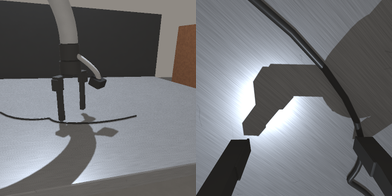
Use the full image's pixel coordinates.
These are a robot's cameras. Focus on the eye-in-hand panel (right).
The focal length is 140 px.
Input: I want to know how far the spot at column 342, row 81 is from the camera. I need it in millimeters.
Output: 112 millimeters, roughly.
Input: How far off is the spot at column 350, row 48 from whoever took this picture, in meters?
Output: It's about 0.103 meters away.
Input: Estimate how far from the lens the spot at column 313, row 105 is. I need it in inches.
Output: I'd say 4.7 inches.
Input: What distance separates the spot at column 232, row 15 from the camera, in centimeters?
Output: Roughly 9.8 centimeters.
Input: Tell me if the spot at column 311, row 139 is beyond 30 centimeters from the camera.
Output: no
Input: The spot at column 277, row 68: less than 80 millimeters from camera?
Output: no
